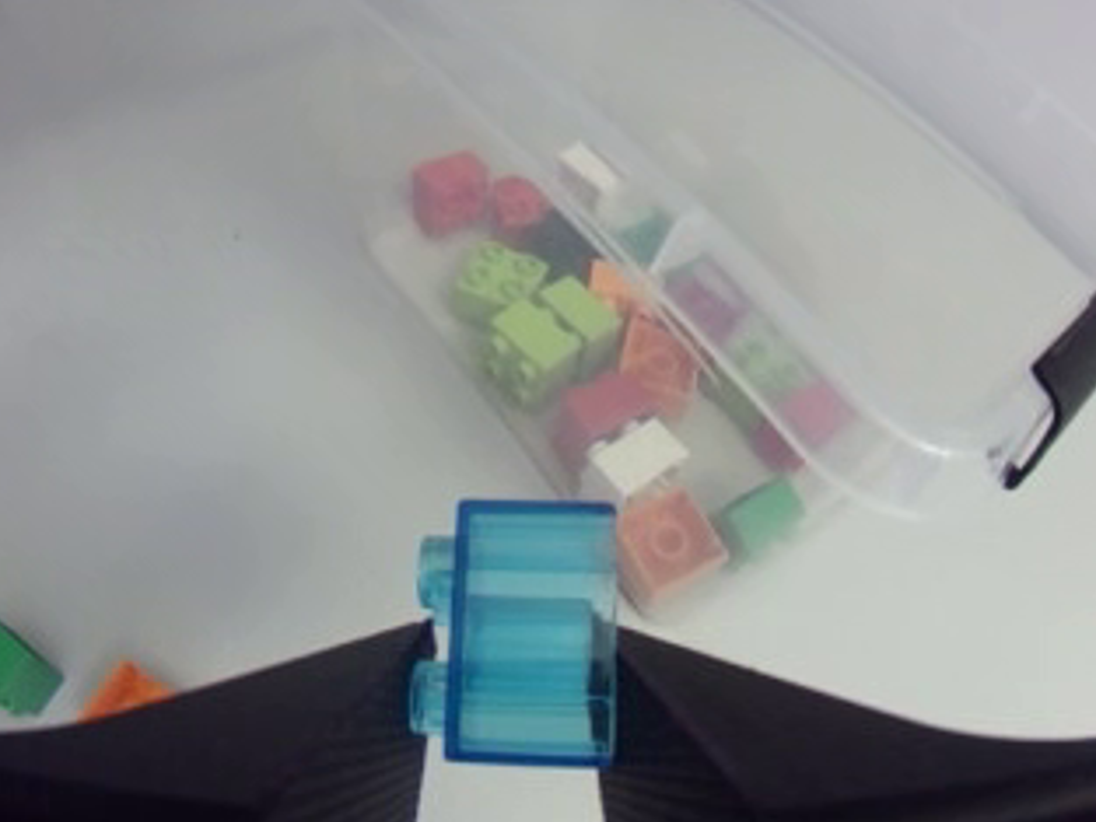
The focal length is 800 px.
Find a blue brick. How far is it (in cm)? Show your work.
Pixel: (523, 634)
Endpoints: (521, 501), (521, 764)
Apparent span = 764 - 501 = 263 px
Actual span ~ 3.2 cm
Distance from the camera = focal length * actual span / apparent span = 800 * 3.2 / 263 = 9.7 cm
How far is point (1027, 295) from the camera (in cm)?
24.3
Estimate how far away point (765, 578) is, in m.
0.30
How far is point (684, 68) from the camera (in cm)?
33.0
